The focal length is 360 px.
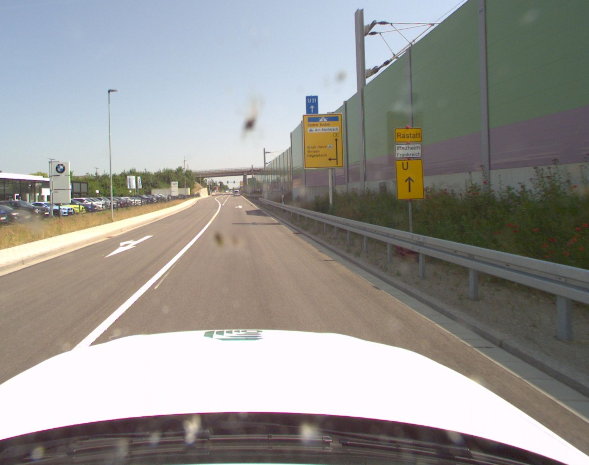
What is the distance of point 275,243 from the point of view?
37.8 ft

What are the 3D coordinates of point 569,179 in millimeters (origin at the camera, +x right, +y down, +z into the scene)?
(5088, -1063, 7891)

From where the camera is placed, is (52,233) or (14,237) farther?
(52,233)

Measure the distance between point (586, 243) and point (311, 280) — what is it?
420 centimetres

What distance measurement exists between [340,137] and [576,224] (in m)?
16.1

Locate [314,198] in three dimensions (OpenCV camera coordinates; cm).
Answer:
(109, -234, 2503)

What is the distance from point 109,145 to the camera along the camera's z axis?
18712 mm

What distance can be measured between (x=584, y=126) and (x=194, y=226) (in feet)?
47.1

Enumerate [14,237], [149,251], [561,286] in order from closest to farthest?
[561,286] → [149,251] → [14,237]

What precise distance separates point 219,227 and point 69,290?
11.3 m

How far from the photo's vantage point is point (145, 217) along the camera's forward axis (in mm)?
23503

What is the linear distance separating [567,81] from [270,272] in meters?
6.71

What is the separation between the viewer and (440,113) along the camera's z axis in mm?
11731

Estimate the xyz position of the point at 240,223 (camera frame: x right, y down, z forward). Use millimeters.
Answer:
(-3011, -501, 19023)

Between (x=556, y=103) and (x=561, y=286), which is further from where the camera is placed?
(x=556, y=103)

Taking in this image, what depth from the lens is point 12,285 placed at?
6109 mm

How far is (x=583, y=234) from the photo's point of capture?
637 cm

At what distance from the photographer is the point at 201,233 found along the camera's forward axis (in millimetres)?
14144

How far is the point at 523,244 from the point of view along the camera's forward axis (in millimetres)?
7205

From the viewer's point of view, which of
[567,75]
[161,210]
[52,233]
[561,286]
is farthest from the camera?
[161,210]

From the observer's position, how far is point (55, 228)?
13545 mm

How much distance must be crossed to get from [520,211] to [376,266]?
2581 mm

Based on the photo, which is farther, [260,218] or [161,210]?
[161,210]
